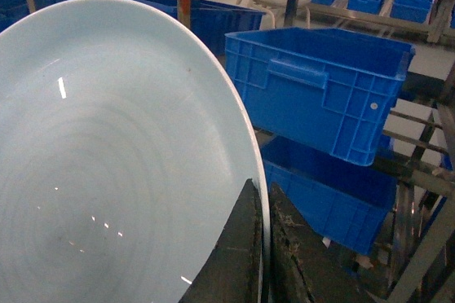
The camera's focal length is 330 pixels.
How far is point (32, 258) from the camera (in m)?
0.13
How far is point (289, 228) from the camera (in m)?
0.08
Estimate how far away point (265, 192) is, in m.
0.09
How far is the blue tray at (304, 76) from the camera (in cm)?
59.6
